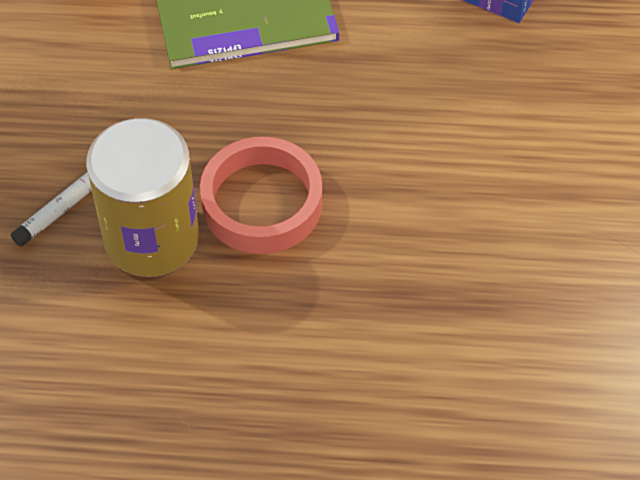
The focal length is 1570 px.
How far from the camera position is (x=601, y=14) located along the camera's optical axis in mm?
1341

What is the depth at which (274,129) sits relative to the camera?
127.6 centimetres

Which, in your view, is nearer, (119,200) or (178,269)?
(119,200)

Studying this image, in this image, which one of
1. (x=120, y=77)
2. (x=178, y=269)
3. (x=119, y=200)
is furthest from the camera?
(x=120, y=77)

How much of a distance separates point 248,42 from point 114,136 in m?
0.216

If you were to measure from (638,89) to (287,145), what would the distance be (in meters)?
0.300

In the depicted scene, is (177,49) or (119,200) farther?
(177,49)

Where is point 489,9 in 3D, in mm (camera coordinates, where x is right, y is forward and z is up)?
(145, 1341, 197)

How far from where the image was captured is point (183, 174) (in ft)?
3.680

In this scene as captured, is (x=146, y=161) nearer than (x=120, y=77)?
Yes

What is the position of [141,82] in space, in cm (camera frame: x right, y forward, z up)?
(-14.8, 130.3, 13.1)

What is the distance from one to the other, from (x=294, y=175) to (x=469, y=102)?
161mm

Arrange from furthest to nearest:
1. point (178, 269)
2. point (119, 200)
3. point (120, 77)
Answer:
point (120, 77), point (178, 269), point (119, 200)

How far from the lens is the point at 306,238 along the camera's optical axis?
1219 millimetres

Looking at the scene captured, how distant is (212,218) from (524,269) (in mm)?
243

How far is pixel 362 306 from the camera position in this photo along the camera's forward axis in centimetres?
118.5

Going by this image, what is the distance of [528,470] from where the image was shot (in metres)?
1.112

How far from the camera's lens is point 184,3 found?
133.5 centimetres

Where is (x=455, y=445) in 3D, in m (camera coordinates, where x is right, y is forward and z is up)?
(0.097, 1.122, -0.147)

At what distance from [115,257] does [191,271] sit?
59 mm

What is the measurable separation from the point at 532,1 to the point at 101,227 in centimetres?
43.3

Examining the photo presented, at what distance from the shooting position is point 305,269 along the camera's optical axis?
3.948 feet

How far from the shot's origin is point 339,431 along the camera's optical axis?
1.129 metres
